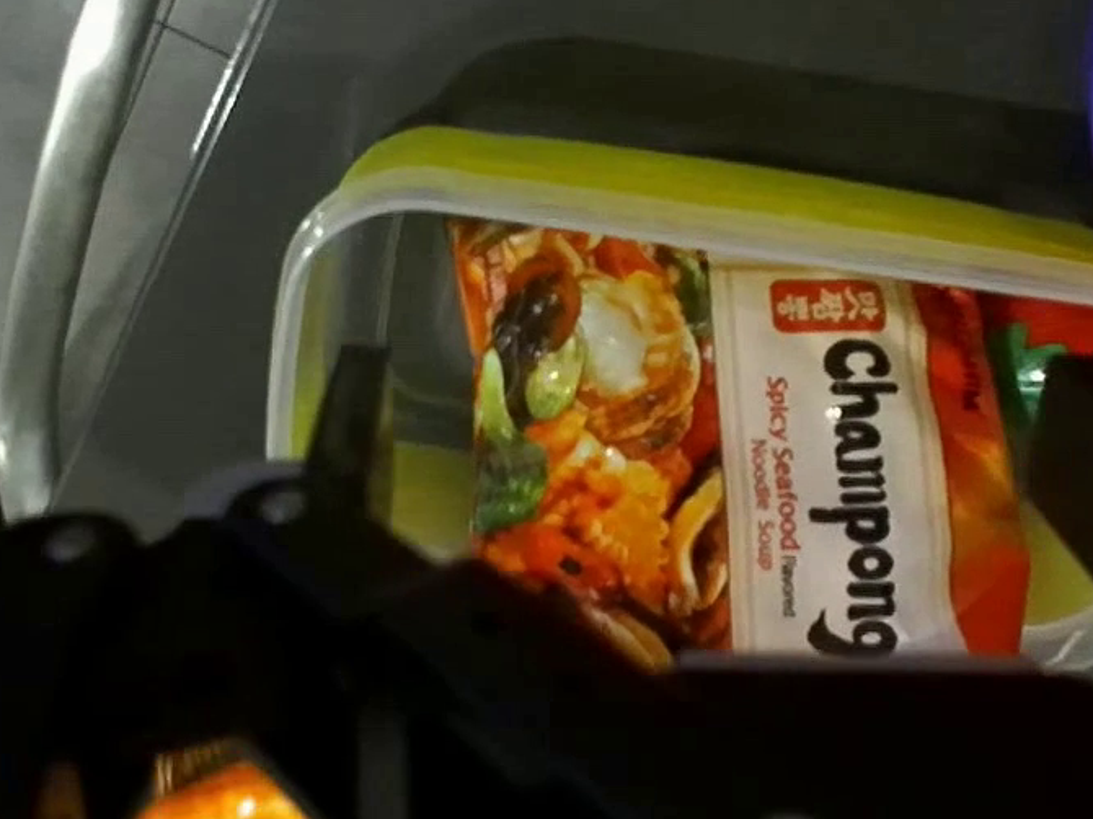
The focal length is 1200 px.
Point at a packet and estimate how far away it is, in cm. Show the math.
Location: (697, 550)
Edges: (473, 448), (998, 424)
Span in the image = sqrt((998 - 473)**2 + (448 - 424)**2) = 526 px
Physical span ~ 13.3 cm
Distance from the camera = focal length * physical span / span in the image = 1200 * 13.3 / 526 = 30.3 cm
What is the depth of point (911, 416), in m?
0.298
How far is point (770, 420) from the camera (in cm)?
29.5
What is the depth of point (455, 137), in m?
0.313
